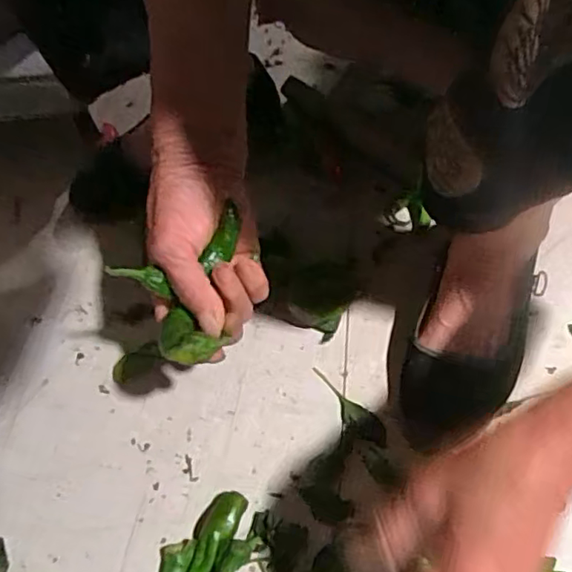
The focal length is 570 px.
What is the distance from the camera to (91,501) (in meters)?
0.426

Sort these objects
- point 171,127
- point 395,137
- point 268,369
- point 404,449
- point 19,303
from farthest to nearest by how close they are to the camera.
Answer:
point 395,137, point 19,303, point 268,369, point 404,449, point 171,127

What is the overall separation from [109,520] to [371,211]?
0.371 meters

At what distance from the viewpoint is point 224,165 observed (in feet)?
1.279

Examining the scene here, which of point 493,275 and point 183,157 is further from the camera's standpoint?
point 493,275

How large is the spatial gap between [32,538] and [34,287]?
0.231 m

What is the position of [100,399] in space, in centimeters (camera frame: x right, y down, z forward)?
(-15.2, 9.5, 47.7)

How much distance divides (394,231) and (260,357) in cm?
19.3

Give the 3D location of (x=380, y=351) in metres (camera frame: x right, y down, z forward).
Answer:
(0.082, 0.057, 0.485)

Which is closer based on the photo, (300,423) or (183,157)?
(183,157)

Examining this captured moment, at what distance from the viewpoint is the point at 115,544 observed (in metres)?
0.404

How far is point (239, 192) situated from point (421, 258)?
0.734ft

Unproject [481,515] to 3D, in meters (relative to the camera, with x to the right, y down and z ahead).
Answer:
(0.086, 0.101, 0.234)

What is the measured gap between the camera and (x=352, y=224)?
585 millimetres

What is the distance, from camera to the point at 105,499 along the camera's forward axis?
1.393 ft

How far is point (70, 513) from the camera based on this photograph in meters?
0.421

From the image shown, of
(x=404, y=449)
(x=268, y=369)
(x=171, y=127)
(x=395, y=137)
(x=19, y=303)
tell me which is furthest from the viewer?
(x=395, y=137)

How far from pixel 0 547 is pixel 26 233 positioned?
0.305 meters

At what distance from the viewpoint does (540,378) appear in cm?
46.3

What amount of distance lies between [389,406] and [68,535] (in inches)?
10.21

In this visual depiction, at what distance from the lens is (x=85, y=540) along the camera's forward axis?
1.342 ft

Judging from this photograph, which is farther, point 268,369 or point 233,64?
point 268,369

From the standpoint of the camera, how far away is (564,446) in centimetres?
23.9
